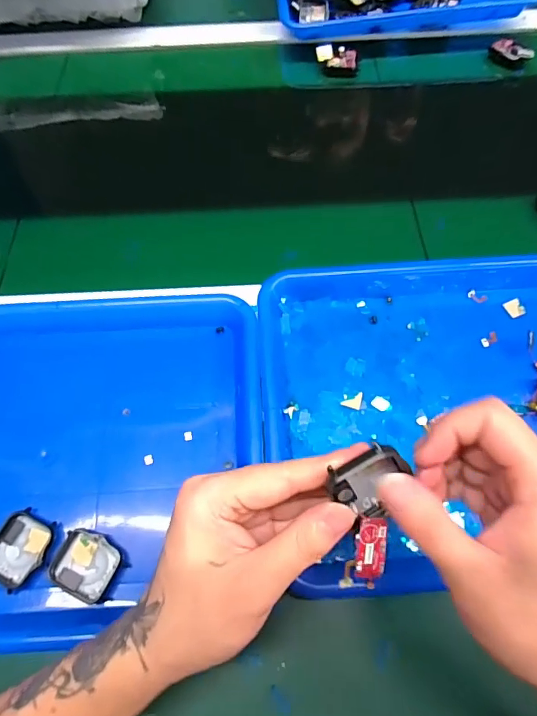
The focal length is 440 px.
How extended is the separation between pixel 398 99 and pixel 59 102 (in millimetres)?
611

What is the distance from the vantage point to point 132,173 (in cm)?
158.6

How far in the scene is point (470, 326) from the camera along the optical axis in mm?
382

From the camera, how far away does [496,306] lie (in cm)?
39.0

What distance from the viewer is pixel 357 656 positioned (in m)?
0.290

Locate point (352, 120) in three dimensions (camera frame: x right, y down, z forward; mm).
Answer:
(193, -541, 1003)

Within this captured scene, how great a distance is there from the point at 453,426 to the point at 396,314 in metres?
0.195

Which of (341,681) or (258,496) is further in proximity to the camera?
(341,681)

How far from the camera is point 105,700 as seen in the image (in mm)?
202

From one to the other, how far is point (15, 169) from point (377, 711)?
164.4 cm

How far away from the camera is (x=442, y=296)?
39.4 centimetres

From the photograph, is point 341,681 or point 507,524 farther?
point 341,681

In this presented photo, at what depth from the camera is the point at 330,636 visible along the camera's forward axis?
295 millimetres

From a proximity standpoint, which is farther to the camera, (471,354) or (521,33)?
(521,33)

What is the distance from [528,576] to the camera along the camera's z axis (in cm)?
17.8

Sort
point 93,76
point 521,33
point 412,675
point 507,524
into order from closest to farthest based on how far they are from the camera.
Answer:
point 507,524 < point 412,675 < point 521,33 < point 93,76

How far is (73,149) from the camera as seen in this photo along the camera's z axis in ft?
4.848

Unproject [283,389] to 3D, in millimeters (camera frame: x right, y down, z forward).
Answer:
(12, 24, 346)

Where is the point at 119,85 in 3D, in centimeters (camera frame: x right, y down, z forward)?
(-22.6, -41.2, 66.5)

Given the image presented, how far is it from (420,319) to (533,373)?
0.322 feet

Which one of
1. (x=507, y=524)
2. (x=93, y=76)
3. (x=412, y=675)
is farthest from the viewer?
(x=93, y=76)

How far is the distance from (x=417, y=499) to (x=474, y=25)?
64.4 centimetres

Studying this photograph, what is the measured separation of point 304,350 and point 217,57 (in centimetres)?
51.4
